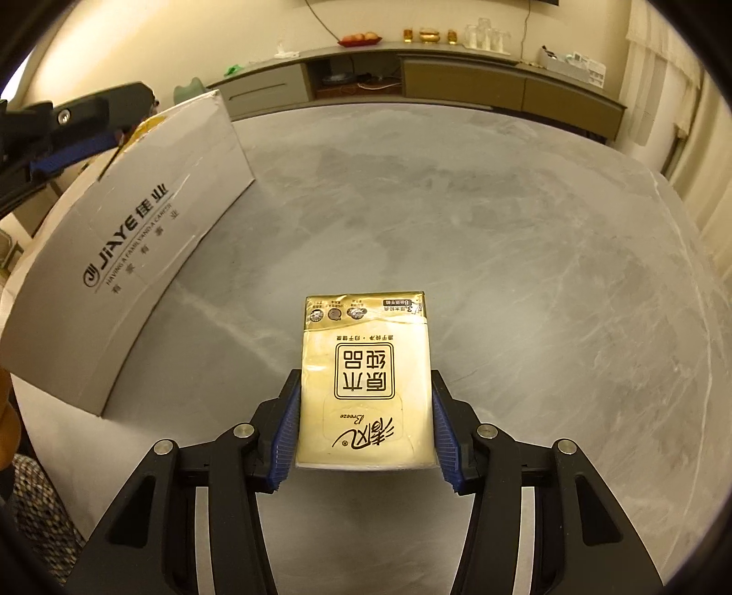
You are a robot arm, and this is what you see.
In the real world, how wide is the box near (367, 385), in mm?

50 millimeters.

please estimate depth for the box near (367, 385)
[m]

0.104 meters.

